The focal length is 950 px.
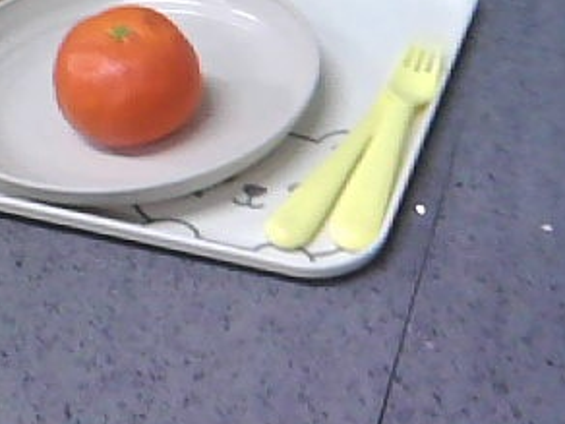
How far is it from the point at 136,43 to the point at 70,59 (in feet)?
0.107

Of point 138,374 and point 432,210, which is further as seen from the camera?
point 432,210

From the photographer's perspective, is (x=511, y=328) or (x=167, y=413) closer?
(x=167, y=413)

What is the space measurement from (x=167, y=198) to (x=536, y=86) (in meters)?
0.213

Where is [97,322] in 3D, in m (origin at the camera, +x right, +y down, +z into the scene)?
(-0.078, 0.047, 0.402)

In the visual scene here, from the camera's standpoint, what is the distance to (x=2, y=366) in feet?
1.268

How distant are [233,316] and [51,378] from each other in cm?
7.8

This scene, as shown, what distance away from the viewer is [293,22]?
52.8 centimetres

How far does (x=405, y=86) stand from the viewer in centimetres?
50.0

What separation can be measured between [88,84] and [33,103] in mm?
78

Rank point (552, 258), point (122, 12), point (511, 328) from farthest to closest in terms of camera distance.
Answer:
point (122, 12) > point (552, 258) > point (511, 328)

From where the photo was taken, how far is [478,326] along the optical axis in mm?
394

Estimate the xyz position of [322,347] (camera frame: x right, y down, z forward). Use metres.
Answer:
(0.016, 0.056, 0.388)

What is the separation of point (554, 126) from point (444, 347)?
0.160 meters

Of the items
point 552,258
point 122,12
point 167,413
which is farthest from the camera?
point 122,12

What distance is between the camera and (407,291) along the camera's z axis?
0.410m

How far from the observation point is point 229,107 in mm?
504

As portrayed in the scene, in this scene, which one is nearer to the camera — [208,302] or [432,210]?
[208,302]

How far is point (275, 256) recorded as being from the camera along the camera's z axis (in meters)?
0.422

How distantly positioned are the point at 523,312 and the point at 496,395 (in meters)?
0.046

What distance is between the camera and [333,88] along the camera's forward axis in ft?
1.696

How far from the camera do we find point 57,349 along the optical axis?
1.286ft

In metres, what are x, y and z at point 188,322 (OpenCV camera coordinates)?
(-0.040, 0.047, 0.400)
